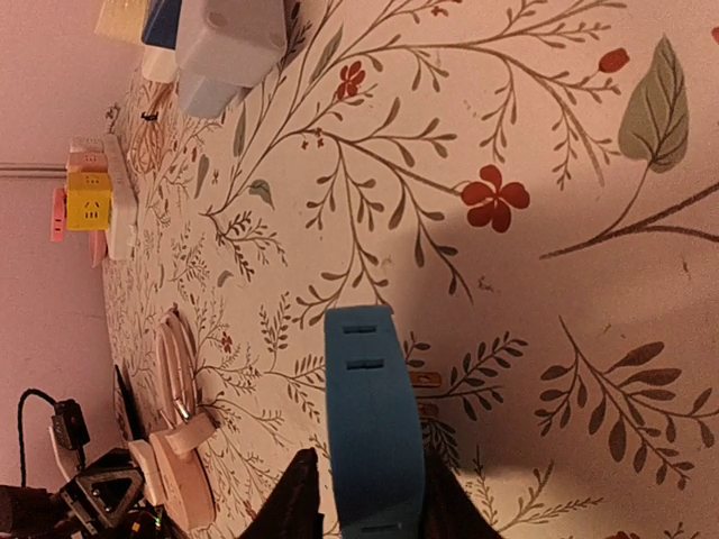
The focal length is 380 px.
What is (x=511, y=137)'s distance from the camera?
9.2cm

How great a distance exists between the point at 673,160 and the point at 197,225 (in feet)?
0.85

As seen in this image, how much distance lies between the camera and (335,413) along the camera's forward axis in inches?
2.90

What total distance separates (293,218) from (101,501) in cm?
37.7

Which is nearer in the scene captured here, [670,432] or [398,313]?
[670,432]

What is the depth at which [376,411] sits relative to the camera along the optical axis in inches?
2.90

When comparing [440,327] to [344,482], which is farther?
[440,327]

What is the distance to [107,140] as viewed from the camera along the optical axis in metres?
0.52

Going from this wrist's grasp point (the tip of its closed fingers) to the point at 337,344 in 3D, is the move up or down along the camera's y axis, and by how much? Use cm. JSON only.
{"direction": "up", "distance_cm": 3.4}

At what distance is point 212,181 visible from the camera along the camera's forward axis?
22.6 cm

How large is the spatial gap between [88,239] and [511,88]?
0.96 m

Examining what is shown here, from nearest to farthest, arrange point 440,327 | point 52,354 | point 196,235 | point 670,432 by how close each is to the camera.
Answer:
point 670,432 → point 440,327 → point 196,235 → point 52,354

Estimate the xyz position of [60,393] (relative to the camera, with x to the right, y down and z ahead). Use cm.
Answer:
(-65.8, 27.5, 62.6)

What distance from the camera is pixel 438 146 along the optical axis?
109 mm

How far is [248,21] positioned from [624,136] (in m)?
0.14

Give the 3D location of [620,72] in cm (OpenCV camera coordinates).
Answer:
(6.2, -4.6, 6.9)

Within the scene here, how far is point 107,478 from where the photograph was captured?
0.942 ft

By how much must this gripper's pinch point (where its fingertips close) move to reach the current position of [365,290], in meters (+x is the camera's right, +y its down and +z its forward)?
(0.000, -0.044, 0.039)

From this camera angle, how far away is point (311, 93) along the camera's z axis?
0.498 ft

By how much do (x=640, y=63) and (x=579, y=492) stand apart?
0.11 meters

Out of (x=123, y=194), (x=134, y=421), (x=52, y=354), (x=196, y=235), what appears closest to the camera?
(x=196, y=235)

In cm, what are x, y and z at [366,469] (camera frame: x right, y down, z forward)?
(0.1, 3.9, 6.7)

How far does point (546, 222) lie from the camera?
0.285 ft

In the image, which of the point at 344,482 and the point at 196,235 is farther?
the point at 196,235

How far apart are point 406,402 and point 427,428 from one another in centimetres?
4.8

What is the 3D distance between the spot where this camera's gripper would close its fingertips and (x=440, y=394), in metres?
0.03

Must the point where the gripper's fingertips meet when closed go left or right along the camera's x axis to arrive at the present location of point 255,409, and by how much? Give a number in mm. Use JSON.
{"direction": "left", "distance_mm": 60}
